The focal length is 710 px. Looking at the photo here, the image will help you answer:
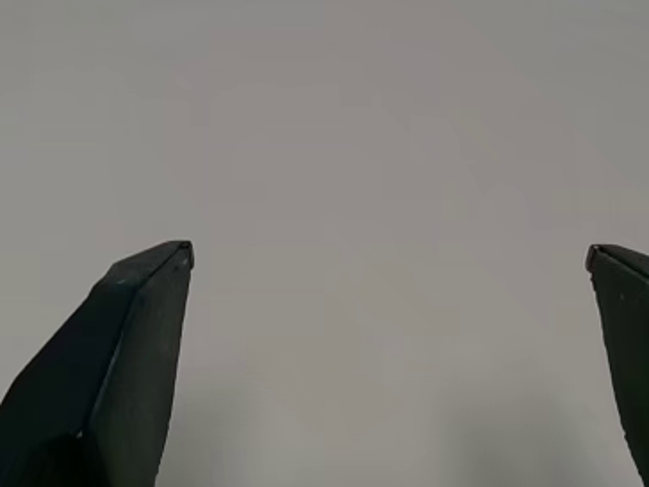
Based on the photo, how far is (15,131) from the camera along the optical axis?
11.81 inches

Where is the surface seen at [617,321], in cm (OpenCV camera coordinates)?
(4.6, 1.2, 11.1)

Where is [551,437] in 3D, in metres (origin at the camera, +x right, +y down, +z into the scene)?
(0.058, 0.050, 0.183)

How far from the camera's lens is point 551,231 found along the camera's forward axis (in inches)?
9.72

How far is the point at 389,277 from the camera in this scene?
0.229 m

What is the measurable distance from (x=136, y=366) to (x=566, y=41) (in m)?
0.338

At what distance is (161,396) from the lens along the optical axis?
4.12 inches

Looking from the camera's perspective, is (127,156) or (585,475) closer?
(585,475)

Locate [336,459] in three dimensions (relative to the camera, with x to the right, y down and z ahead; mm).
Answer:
(3, 54, 179)

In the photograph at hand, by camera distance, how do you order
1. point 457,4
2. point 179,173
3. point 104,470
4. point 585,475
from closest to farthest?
point 104,470, point 585,475, point 179,173, point 457,4

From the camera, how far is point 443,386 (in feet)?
0.644

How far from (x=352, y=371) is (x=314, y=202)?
0.080 metres

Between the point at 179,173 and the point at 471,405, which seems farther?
the point at 179,173

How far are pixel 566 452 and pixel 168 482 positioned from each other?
99mm

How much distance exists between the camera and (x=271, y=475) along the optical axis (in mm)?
176

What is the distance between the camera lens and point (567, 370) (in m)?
0.200

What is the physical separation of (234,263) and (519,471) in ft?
0.360

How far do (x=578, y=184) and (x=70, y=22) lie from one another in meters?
0.289

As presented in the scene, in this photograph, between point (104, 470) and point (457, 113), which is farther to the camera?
point (457, 113)

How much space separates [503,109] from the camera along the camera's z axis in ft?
1.021

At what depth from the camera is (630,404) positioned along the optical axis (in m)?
0.105

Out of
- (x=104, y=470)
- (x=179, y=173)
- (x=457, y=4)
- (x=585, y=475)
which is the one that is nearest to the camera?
(x=104, y=470)

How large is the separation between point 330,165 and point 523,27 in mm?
173
